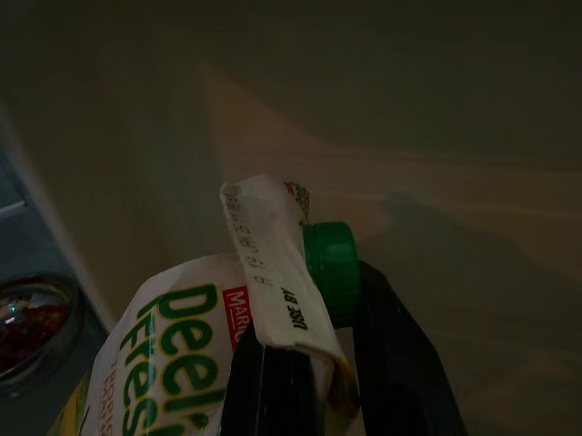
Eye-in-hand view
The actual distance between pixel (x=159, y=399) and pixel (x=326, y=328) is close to 50 mm.
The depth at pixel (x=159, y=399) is 89 mm.
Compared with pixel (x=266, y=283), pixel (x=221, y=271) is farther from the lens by 37 mm.
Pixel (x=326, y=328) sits 69 mm from the camera.
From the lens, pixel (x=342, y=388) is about 71 mm away.
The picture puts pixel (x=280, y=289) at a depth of 72 mm.
